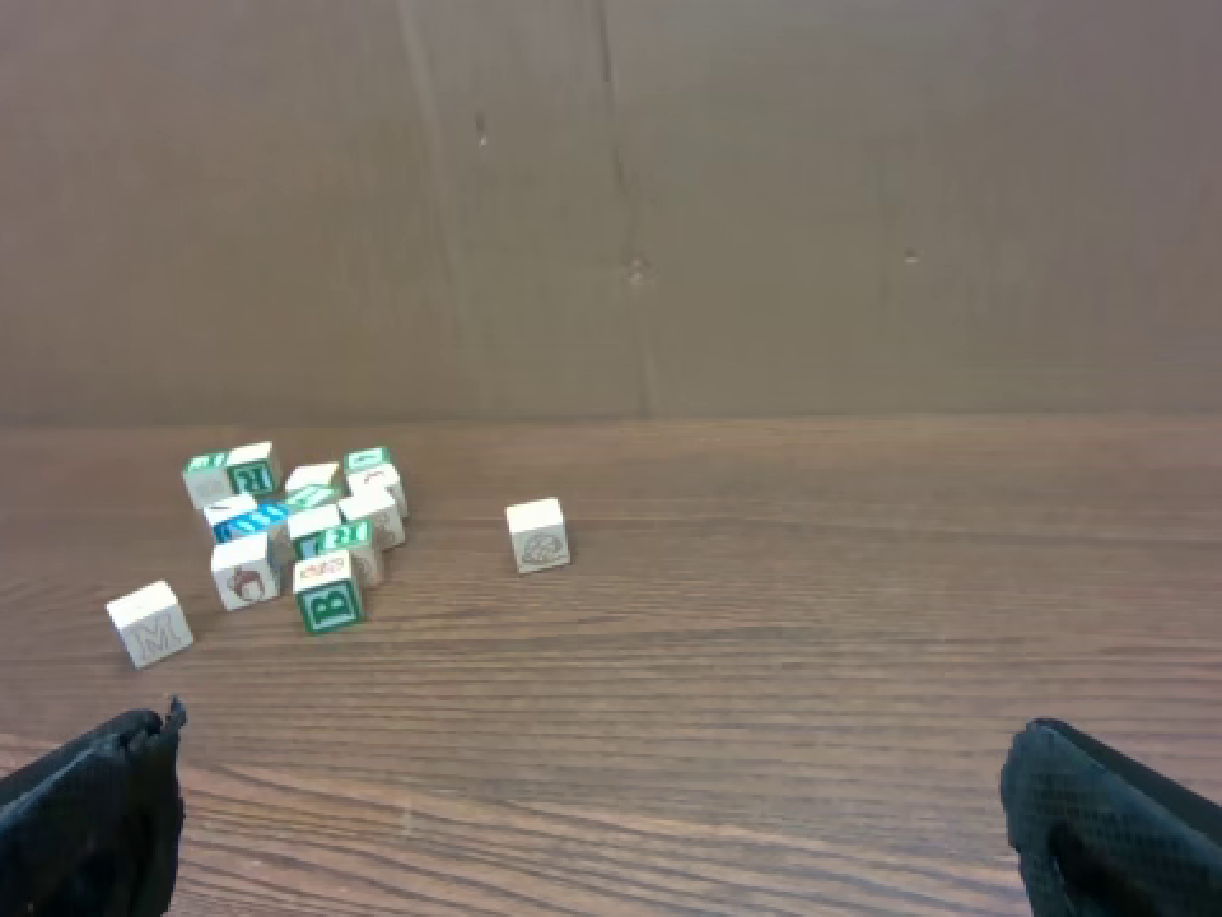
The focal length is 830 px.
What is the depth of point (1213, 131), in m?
0.480
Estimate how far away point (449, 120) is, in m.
0.594
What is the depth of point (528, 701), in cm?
37.6
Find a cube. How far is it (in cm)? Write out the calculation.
Location: (146, 612)
Opposite edges: (136, 593), (165, 655)
Apparent span = √((165 − 136)² + (655 − 593)²) = 68 px
Real span ≈ 3.7 cm
Distance = focal length × real span / apparent span = 830 × 3.7 / 68 = 45.2 cm
